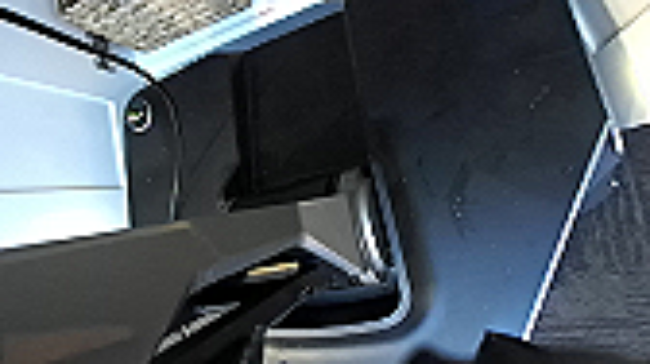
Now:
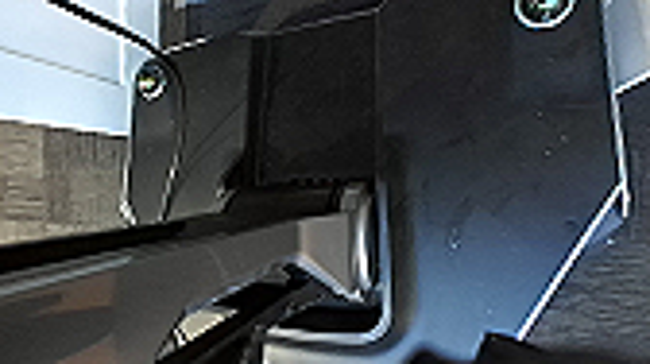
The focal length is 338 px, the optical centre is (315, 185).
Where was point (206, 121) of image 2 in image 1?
[198, 142]
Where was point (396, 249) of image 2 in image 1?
[403, 228]
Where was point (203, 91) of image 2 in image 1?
[190, 114]
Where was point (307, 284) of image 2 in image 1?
[317, 268]
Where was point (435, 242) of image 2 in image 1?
[440, 213]
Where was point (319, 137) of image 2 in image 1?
[309, 136]
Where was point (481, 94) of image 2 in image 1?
[456, 63]
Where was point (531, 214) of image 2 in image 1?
[529, 167]
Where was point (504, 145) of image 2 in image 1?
[488, 106]
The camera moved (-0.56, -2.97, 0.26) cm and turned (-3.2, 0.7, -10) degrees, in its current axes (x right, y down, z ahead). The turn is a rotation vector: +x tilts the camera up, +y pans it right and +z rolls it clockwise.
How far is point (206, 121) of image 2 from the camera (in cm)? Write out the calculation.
Same point in image 1: (198, 142)
Lens distortion: small
With the camera's turn undone = (198, 142) rotated by (3.2, -0.7, 10) degrees = (203, 102)
Disparity in y = 102 - 121 = -19 px
Pixels from centre = 102 - 185 = -83 px
Depth = (focal length × move down - pixels from centre × move ahead) / disparity = (338 × (-2.97) - (-83) × 0.26) / (-19) = (-1003.86 - (-21.58)) / (-19) = -982.28 / (-19) = 51.7 cm
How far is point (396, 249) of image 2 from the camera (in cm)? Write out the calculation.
Same point in image 1: (403, 228)
Lens distortion: small
With the camera's turn undone = (403, 228) rotated by (3.2, -0.7, 10) degrees = (391, 223)
Disparity in y = 223 - 249 = -26 px
Pixels from centre = 223 - 185 = 38 px
Depth = (focal length × move down - pixels from centre × move ahead) / disparity = (338 × (-2.97) - 38 × 0.26) / (-26) = (-1003.86 - 9.88) / (-26) = -1013.74 / (-26) = 39.0 cm
